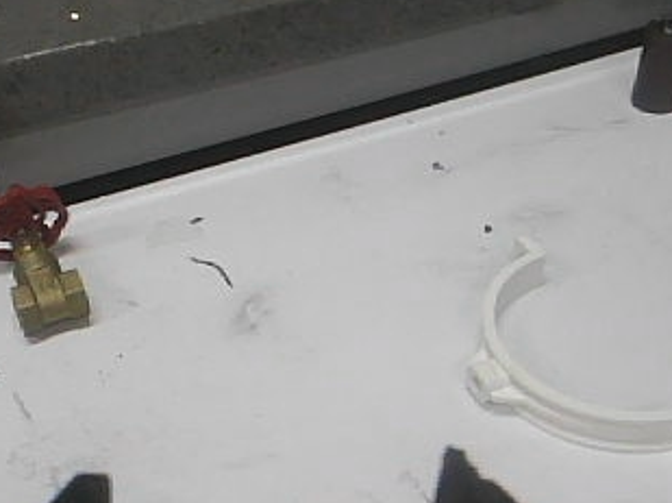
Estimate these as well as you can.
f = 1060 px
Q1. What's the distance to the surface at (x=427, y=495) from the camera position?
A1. 439 mm

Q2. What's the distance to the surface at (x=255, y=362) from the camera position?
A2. 501 mm

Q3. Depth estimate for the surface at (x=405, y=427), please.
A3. 469 mm

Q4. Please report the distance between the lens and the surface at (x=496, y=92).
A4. 693 mm

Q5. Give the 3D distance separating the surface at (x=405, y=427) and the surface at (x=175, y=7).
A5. 260 mm

